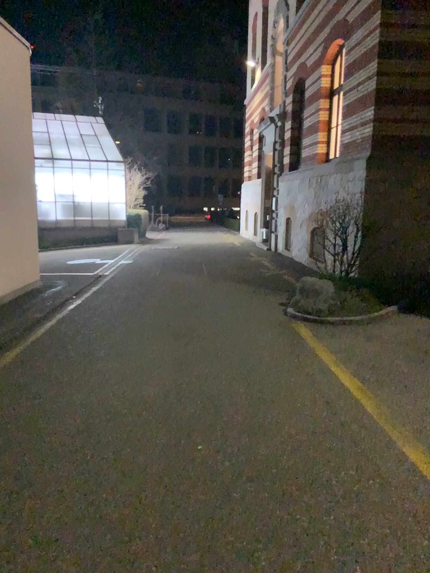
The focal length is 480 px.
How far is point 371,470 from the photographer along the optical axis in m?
2.71

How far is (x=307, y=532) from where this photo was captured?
7.25 ft

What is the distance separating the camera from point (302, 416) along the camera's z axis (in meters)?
3.41

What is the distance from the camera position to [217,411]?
3508 millimetres

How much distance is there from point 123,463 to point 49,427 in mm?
777

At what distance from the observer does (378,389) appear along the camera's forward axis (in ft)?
12.7

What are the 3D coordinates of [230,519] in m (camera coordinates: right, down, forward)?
(0.08, 1.16, 2.31)

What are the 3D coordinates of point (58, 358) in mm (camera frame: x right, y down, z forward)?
(-1546, 773, 4723)

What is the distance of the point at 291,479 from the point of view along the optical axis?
104 inches

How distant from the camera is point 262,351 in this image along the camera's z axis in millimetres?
4883

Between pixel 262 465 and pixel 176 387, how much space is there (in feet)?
4.43

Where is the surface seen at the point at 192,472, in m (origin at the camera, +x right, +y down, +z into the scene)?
(-0.12, 1.10, 2.72)

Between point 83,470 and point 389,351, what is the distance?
3241 mm

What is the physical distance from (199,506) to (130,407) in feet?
4.35

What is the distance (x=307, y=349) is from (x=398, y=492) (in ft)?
8.02

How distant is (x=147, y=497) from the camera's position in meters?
2.49

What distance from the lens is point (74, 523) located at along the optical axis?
7.52 feet
